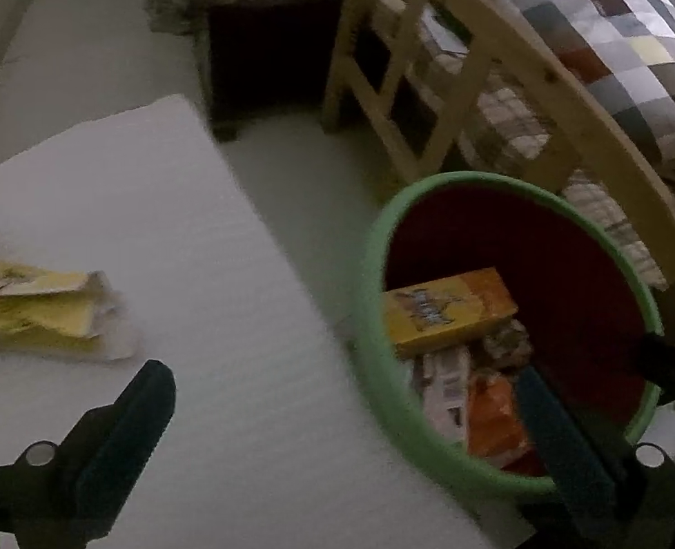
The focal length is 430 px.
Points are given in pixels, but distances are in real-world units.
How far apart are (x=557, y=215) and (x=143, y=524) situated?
1.248ft

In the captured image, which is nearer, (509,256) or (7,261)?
(7,261)

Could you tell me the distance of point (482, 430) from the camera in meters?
0.367

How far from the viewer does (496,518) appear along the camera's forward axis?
0.759ft

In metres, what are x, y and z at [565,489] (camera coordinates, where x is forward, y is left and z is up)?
(0.075, -0.050, -0.048)

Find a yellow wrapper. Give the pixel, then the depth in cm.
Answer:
[32, 313], 20.1 cm

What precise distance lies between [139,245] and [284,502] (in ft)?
0.629

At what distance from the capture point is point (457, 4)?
0.445 metres

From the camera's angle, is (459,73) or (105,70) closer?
(459,73)

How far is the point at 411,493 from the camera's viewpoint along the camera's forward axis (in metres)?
0.224

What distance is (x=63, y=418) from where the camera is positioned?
0.208m

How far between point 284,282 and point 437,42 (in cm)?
46.9

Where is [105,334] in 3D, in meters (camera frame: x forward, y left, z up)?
(0.221, 0.136, -0.037)

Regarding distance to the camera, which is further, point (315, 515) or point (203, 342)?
point (203, 342)

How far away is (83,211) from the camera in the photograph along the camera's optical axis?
0.911 feet

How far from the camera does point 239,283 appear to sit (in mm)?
273

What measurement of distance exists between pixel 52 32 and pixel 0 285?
4.967ft

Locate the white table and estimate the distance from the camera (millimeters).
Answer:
(222, 309), 262 millimeters

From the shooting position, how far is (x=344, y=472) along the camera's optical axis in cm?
22.6
